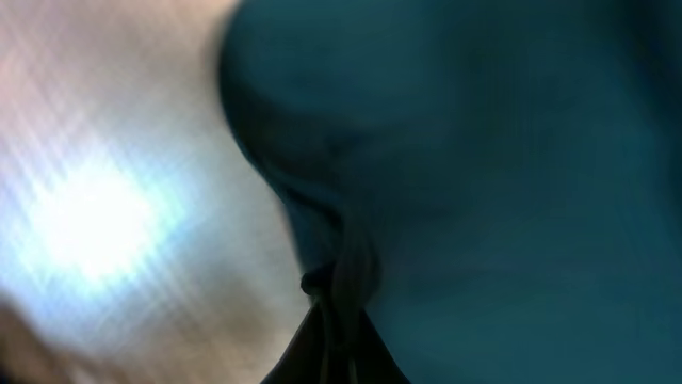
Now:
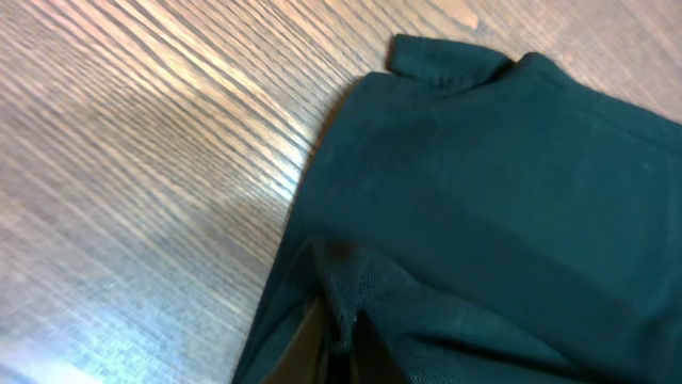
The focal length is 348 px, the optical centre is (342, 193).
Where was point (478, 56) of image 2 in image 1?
out of view
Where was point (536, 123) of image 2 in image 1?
out of view
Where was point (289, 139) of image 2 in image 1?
out of view
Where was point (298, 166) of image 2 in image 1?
out of view
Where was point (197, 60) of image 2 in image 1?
out of view
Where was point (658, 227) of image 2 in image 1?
out of view
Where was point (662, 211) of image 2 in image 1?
out of view
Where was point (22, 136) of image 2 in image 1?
out of view
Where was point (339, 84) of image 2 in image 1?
out of view
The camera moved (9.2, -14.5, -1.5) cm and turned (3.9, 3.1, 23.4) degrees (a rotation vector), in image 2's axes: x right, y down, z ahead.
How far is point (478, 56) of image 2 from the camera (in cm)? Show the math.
In image 1: out of view, so can't triangulate
Estimated depth ≈ 20.7 cm
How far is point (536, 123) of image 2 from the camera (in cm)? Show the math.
In image 1: out of view, so can't triangulate
Estimated depth ≈ 22.0 cm
